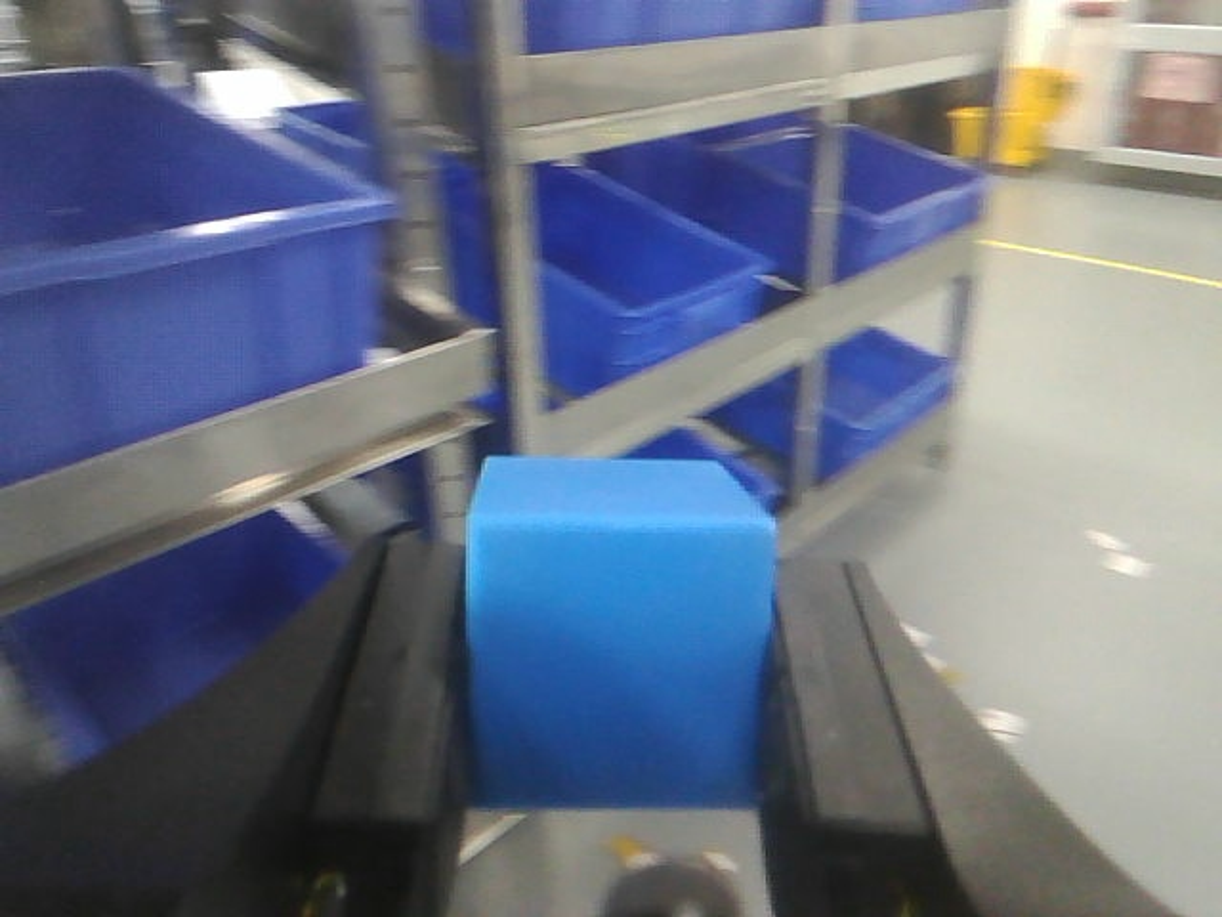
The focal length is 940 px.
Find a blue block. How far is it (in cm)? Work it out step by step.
Pixel: (617, 629)
Edges: (621, 459), (621, 807)
Size in the image = 807 - 459 = 348 px
Actual size ≈ 4.0 cm
Depth = focal length * actual size / size in the image = 940 * 4.0 / 348 = 10.8 cm
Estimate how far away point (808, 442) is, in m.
1.730
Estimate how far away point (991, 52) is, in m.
1.764
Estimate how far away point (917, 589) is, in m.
1.837
